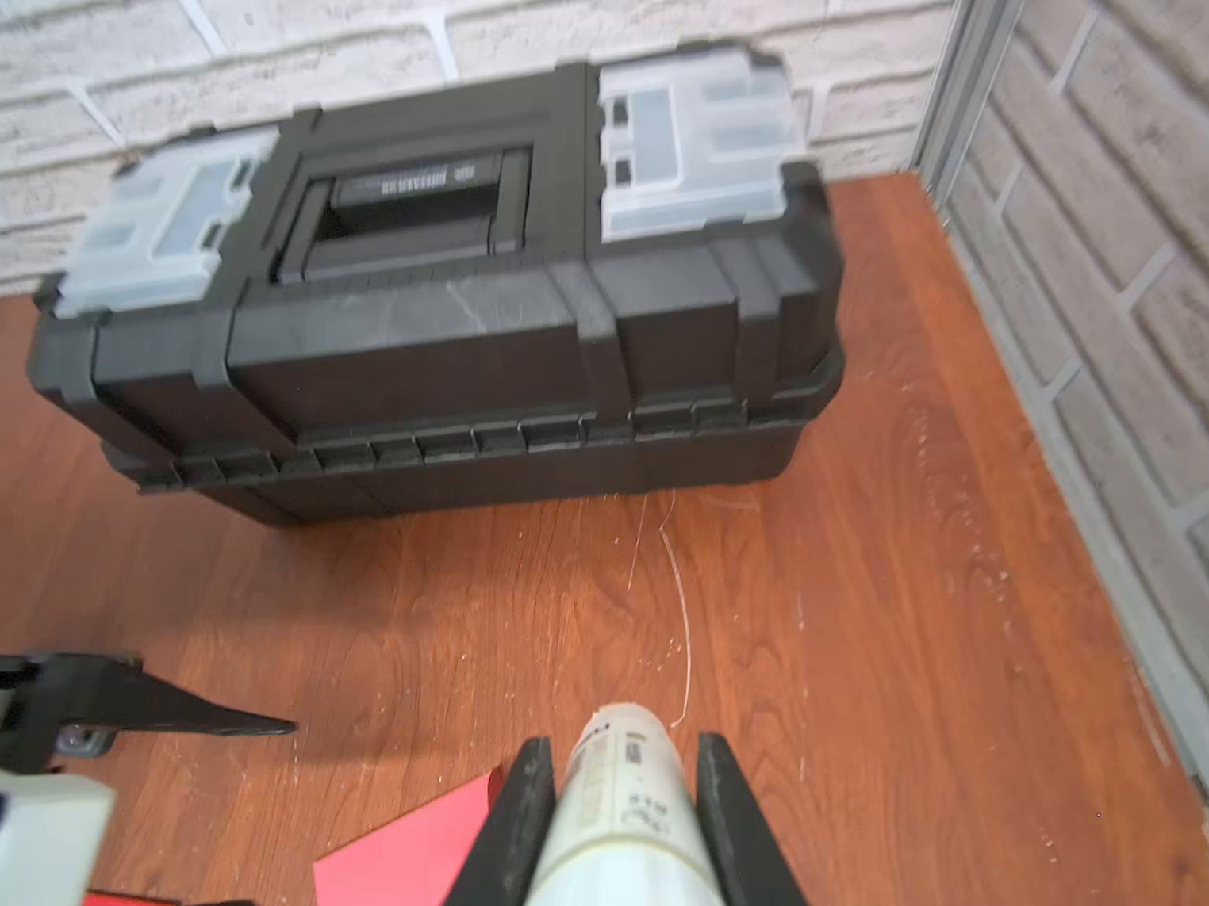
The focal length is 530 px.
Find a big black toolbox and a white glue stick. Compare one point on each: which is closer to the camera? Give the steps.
Big black toolbox: at (495, 292), depth ≈ 22.8 cm
White glue stick: at (622, 886), depth ≈ 5.4 cm
Depths: 5.4 < 22.8
Closer: white glue stick
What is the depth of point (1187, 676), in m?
0.306
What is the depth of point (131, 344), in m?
0.249
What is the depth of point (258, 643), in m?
0.359
